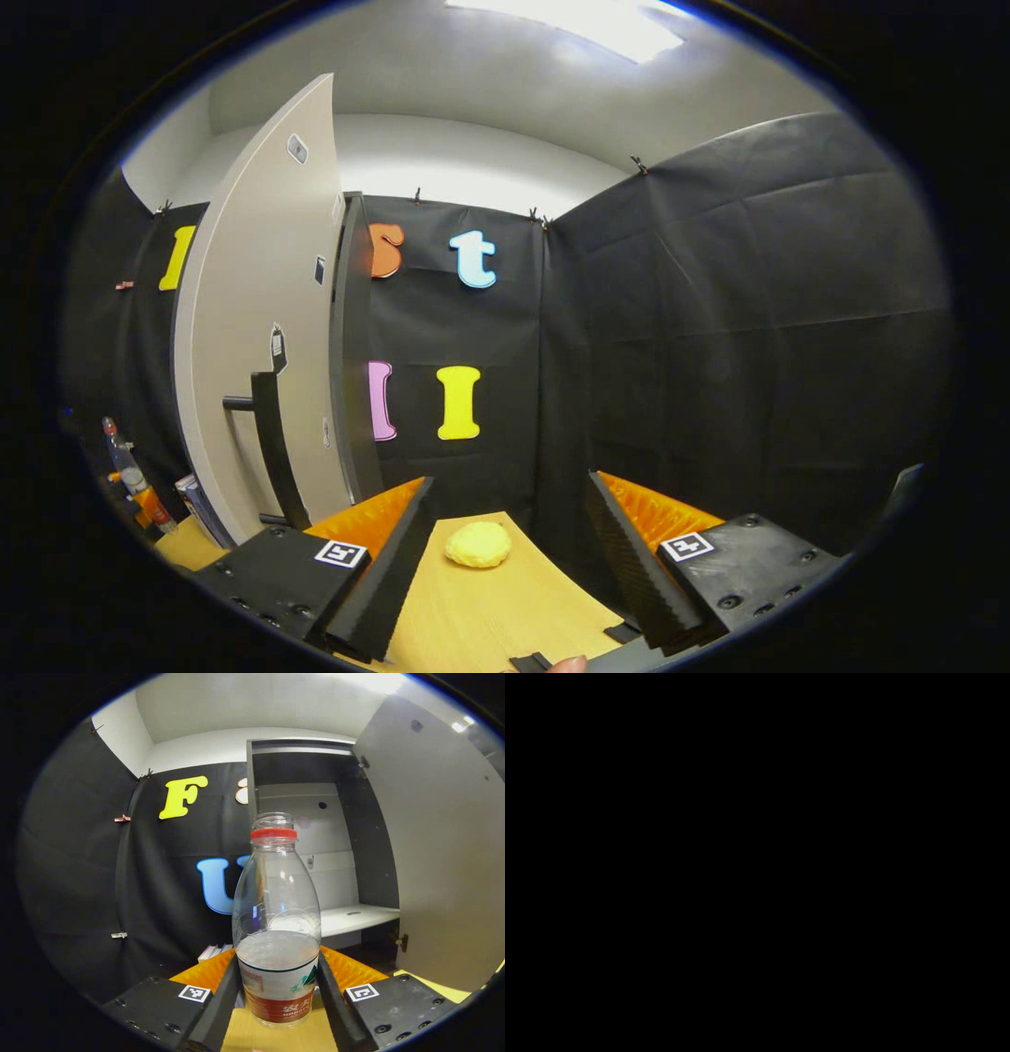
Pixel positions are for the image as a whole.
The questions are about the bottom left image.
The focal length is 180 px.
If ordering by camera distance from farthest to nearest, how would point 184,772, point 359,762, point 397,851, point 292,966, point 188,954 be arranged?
point 184,772, point 188,954, point 359,762, point 397,851, point 292,966

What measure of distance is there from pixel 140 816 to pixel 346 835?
111.4cm

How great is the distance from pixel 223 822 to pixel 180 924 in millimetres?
618

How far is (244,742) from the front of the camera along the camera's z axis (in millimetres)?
1052

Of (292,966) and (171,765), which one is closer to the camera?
(292,966)

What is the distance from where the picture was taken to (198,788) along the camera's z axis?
0.94 metres

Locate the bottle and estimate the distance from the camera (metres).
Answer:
(277, 924), 0.091 metres

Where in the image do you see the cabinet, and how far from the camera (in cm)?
[306, 829], 65.6 cm

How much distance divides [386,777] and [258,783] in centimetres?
51.4

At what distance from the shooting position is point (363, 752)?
372mm

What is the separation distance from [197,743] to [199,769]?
406mm

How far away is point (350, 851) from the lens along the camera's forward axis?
24.08 inches

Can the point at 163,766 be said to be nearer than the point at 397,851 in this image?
No

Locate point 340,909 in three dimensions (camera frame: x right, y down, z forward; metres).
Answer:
(0.298, 0.187, 0.537)

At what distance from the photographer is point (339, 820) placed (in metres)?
0.65

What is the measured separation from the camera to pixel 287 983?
8.4 cm

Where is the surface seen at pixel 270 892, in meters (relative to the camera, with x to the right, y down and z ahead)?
(0.010, 0.019, 0.097)

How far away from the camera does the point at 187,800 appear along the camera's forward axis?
0.92 meters

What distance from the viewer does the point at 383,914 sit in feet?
1.10

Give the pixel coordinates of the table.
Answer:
(256, 1041)
